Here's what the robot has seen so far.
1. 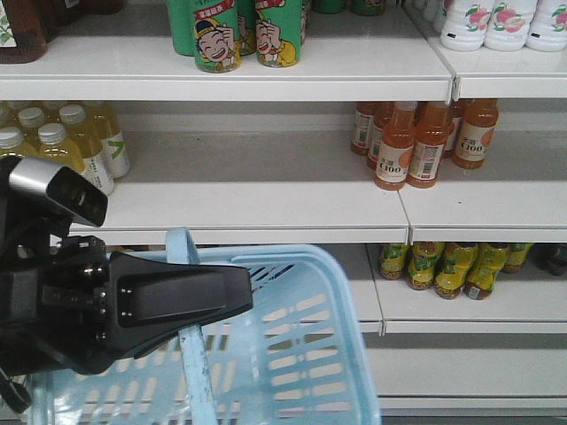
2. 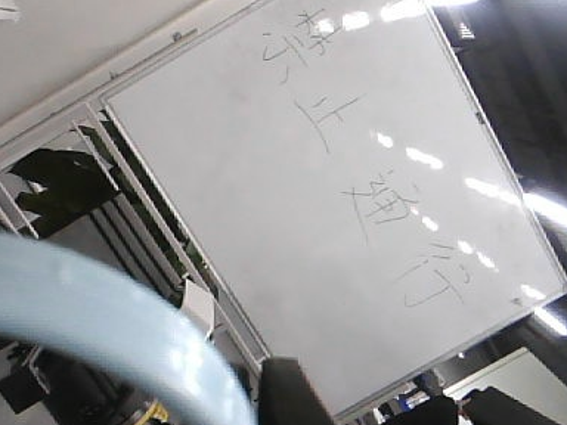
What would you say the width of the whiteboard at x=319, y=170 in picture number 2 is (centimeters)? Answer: I'd say 87.0 centimetres.
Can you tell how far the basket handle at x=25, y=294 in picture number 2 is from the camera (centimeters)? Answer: I'd estimate 7.0 centimetres.
